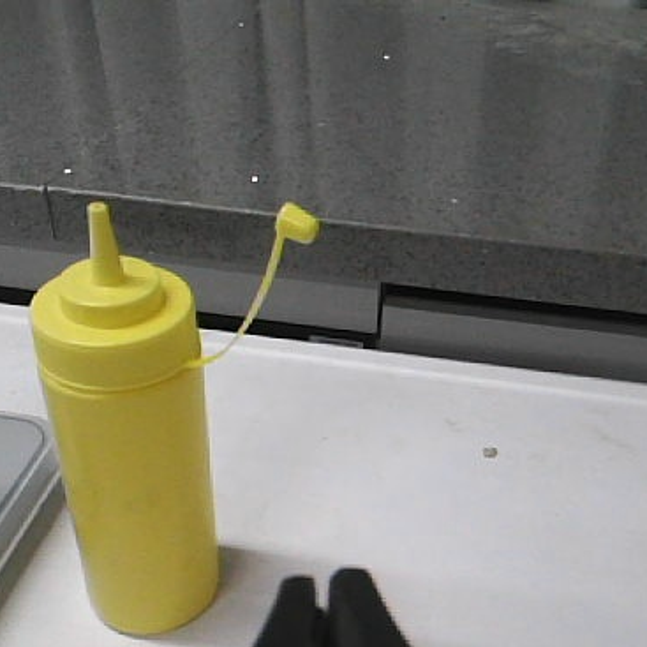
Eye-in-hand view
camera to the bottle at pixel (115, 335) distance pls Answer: roughly 0.306 m
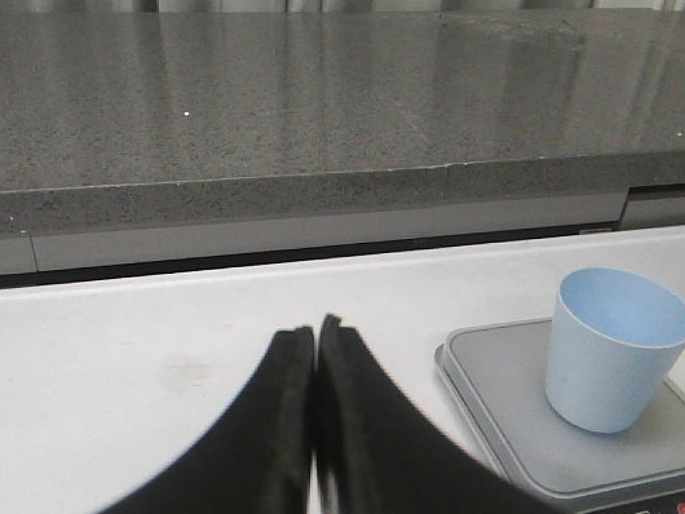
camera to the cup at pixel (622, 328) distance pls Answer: roughly 0.399 m
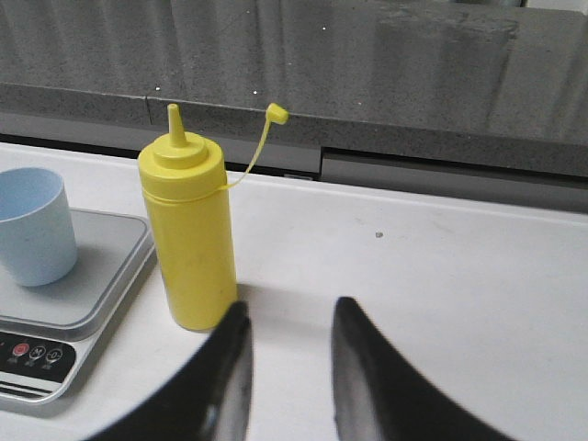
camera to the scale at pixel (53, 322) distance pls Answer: roughly 0.367 m
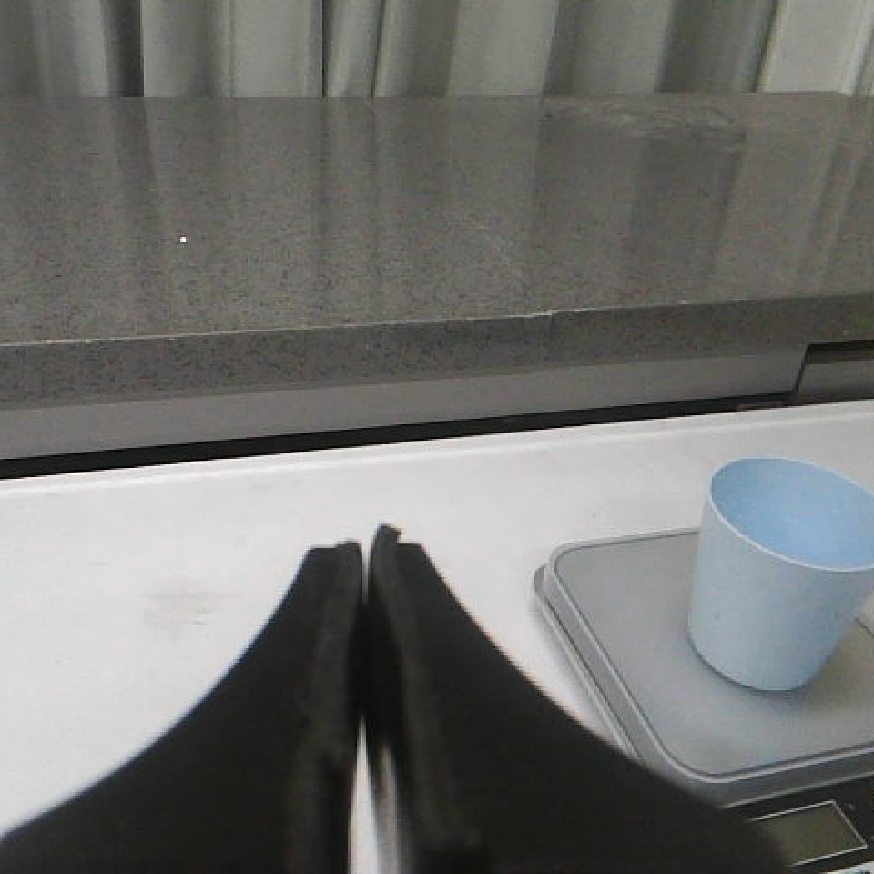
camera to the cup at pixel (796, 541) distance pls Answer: roughly 0.399 m
